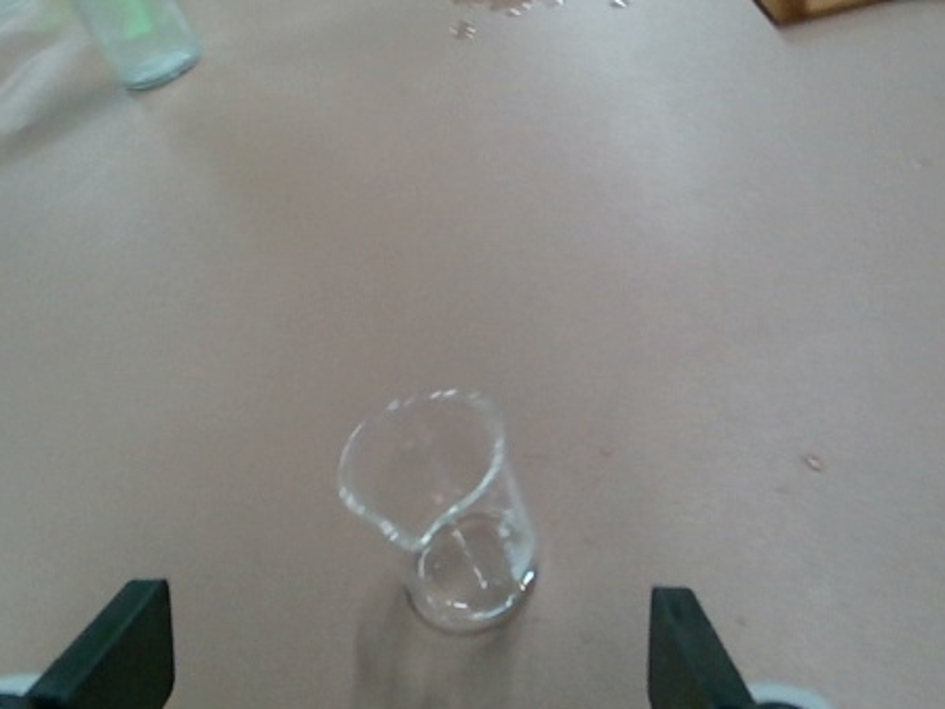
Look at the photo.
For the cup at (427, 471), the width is 0.048 metres.
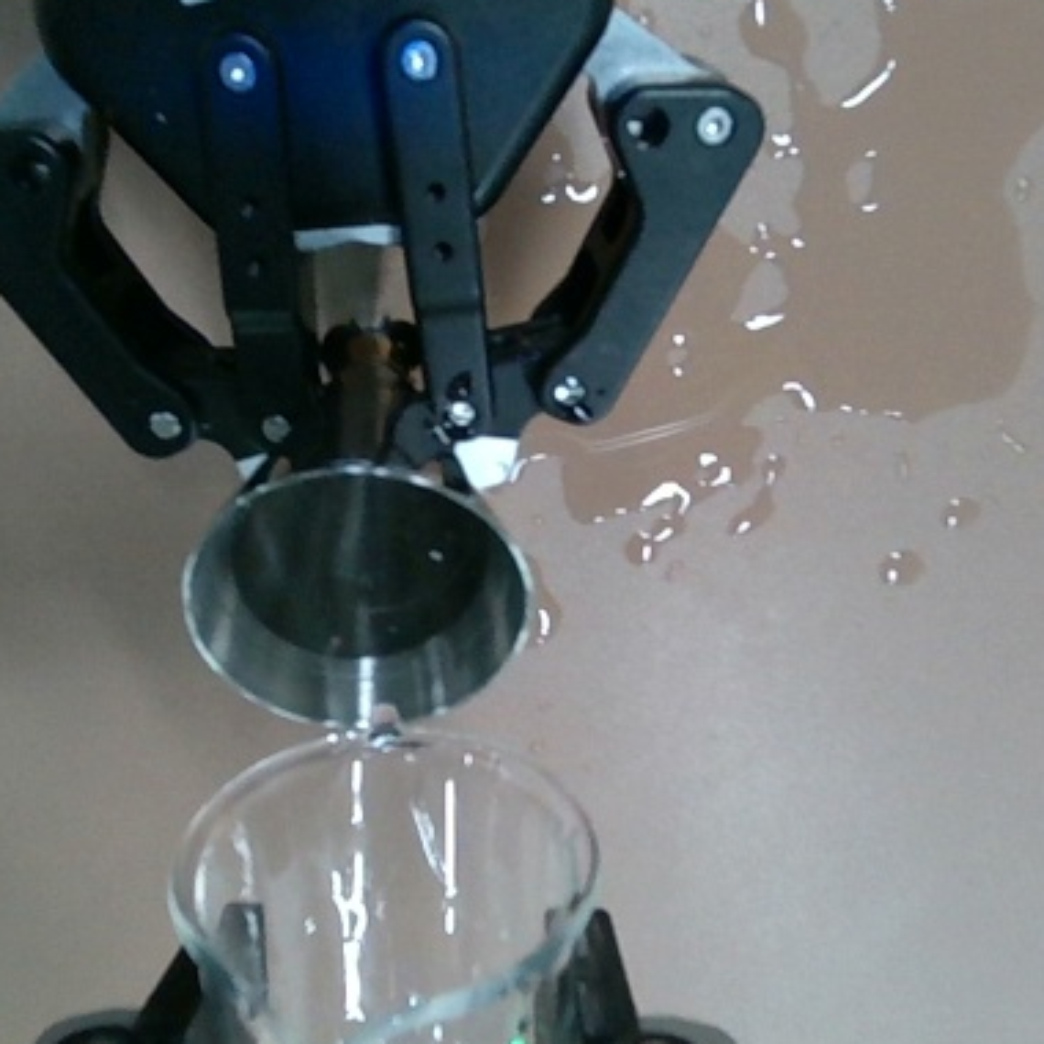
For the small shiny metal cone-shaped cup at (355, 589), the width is 0.047 metres.
